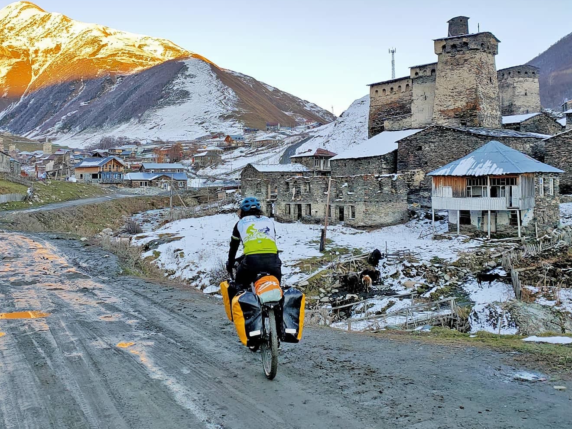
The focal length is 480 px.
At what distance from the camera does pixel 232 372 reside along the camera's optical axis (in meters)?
6.24

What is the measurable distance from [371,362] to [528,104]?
6524 cm

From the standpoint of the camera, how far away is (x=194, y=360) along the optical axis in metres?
6.67

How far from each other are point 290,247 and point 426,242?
7.96 meters

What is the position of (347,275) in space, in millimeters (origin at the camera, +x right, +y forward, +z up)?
(2669, 21553, -2684)

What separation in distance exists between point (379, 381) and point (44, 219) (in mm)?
36694

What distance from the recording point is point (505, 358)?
268 inches

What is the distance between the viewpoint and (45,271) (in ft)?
49.6

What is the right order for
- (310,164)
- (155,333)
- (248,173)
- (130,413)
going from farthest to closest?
(310,164) > (248,173) > (155,333) > (130,413)

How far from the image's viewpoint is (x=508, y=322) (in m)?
15.1

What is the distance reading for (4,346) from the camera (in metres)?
7.20

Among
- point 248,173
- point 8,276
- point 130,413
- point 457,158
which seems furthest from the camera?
point 248,173

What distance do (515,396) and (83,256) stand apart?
16.3 metres

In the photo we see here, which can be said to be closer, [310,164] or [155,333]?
[155,333]

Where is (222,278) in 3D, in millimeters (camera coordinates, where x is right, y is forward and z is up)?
(-2584, 19341, -2557)

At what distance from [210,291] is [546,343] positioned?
1280cm

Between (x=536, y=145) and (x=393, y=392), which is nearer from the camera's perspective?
(x=393, y=392)

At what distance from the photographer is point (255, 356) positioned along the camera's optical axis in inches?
272

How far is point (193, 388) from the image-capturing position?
5.65 m

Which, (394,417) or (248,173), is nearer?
(394,417)

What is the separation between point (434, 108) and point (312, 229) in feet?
78.9

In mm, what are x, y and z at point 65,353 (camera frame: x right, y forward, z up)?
(-3201, 6895, -2020)

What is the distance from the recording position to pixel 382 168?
43925 millimetres
